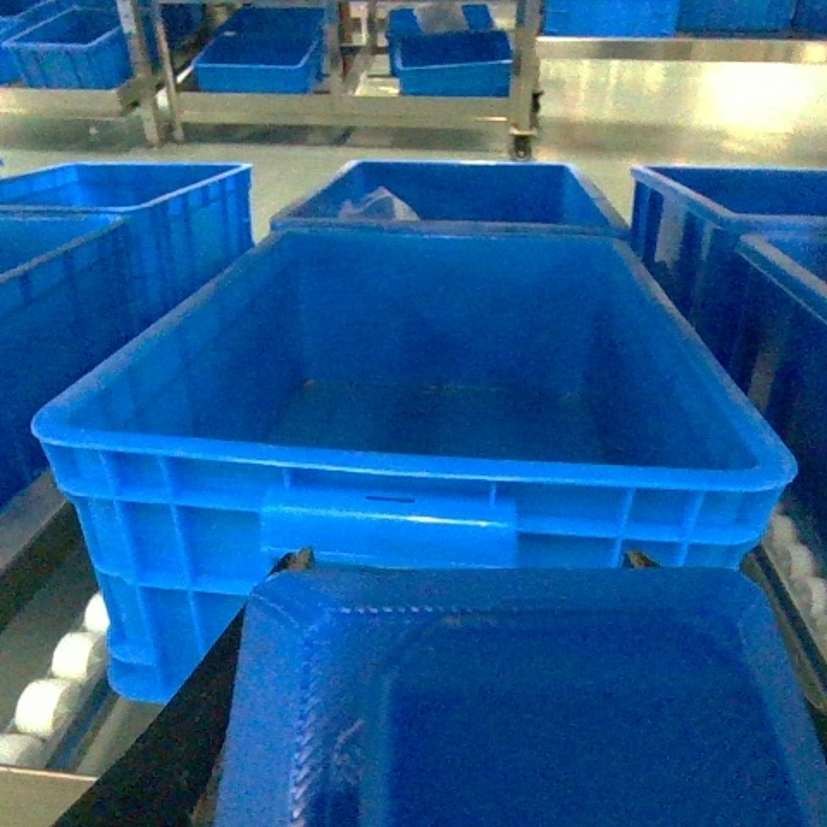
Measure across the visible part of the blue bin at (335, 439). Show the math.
Physical span ≈ 32.8 cm
Edge pixels: (72, 501), (707, 353)
Span in pixels = √((707 - 72)² + (501 - 353)²) = 652 px
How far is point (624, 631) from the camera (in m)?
0.06
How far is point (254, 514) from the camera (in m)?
0.29
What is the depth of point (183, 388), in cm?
43.1
